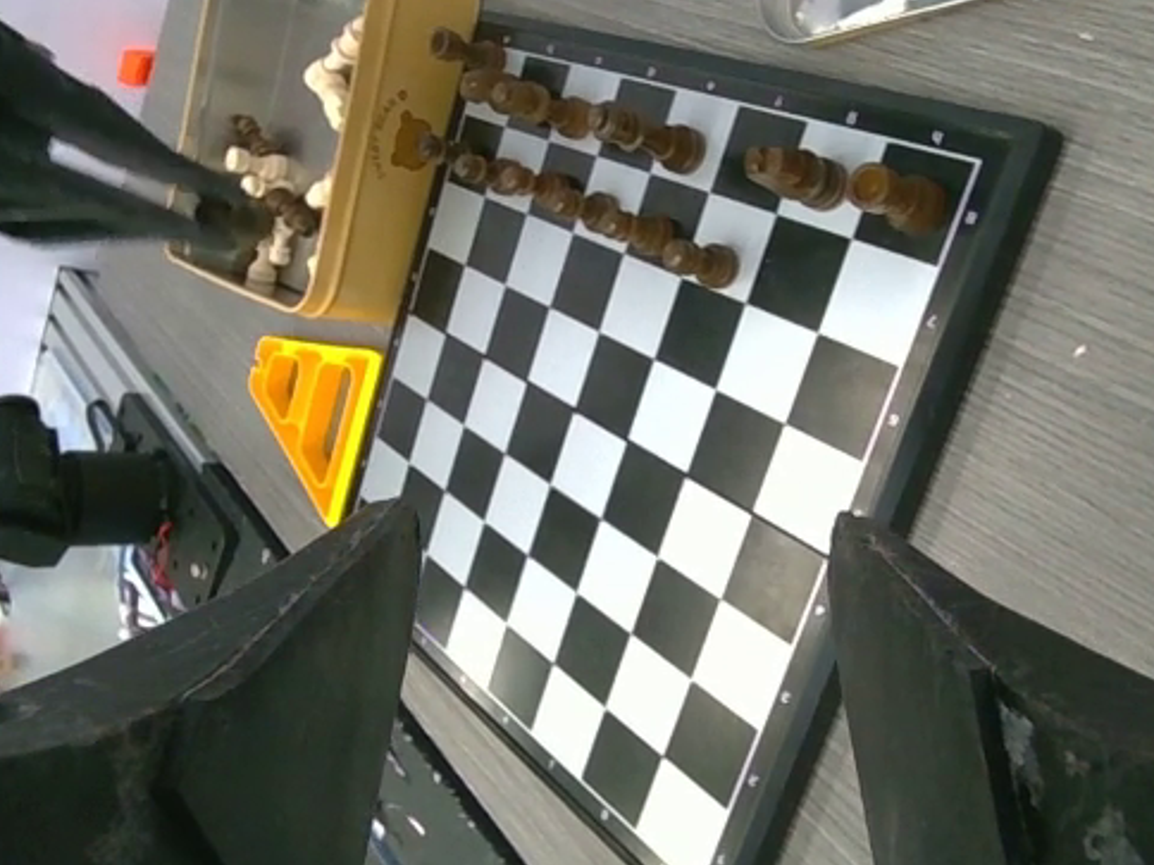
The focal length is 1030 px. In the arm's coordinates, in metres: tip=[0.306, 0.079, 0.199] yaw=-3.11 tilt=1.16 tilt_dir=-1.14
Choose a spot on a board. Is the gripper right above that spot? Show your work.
Board: at (642, 425)
Spot straight below the gripper: (1077, 540)
Gap right in the picture ≈ -0.151 m
Gap up in the picture ≈ 0.043 m
Picture right, in the arm's axes = (cos(yaw), sin(yaw)) = (cos(-3.11), sin(-3.11)) = (-1.000, -0.032)
Picture up, in the arm's axes = (-sin(yaw), cos(yaw)) = (0.032, -1.000)
Move = gap right · picture right + gap up · picture up = -0.151 · (-1.000, -0.032) + 0.043 · (0.032, -1.000) = (0.152, -0.038) m
Target = tip + move = (0.306, 0.079) + (0.152, -0.038) = (0.458, 0.041) m
Length of the move = √(0.152² + (-0.038)²) = 0.157 m
Lined up (within 0.02 m)? 0.157 ≥ 0.02, so no
